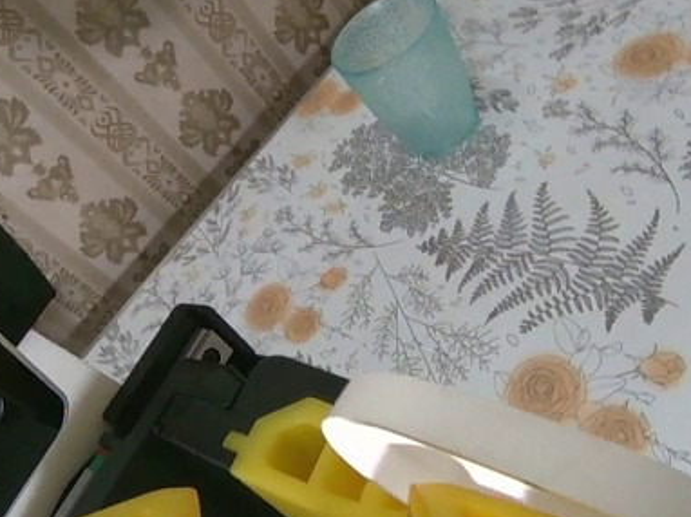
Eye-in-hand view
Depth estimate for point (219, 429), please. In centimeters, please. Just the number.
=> 13.6
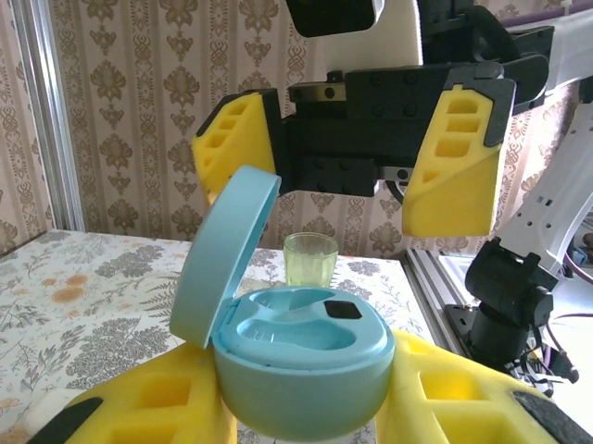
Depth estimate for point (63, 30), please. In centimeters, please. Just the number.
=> 64.9
